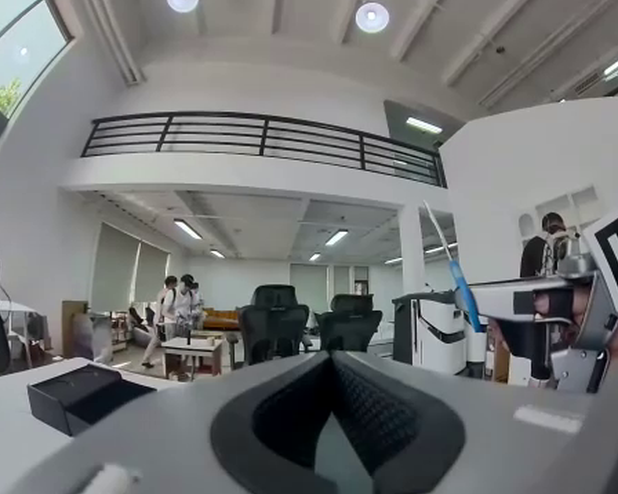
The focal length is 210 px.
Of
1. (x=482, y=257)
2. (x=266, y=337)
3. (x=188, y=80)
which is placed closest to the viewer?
(x=266, y=337)

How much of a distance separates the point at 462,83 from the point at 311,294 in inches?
303.61

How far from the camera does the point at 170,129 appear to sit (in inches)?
105.59

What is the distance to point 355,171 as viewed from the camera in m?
2.76

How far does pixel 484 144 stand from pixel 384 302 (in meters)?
5.52

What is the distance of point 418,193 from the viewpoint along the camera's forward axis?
113.70 inches

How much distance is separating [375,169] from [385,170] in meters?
0.19

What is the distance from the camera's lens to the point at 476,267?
2.48m

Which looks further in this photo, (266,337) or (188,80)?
(188,80)

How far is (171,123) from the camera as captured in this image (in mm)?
2660

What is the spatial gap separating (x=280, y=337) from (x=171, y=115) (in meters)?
3.53

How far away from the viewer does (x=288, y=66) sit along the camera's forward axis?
125.92 inches

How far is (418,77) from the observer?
3750 mm

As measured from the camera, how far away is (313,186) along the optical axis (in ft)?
8.62

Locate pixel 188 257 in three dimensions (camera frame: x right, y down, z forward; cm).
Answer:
(-394.8, 32.9, 641.4)

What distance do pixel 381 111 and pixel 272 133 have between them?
2.23 m

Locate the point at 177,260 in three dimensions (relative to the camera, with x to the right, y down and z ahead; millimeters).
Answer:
(-4303, 416, 6307)

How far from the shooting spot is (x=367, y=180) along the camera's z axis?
2.77 meters

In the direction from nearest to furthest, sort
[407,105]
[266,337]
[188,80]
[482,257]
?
1. [266,337]
2. [482,257]
3. [188,80]
4. [407,105]

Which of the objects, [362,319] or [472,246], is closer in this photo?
[362,319]

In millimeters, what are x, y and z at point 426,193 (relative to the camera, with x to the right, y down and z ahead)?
(1841, -851, 2921)

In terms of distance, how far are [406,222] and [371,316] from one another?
1842mm

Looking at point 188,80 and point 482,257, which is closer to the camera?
point 482,257
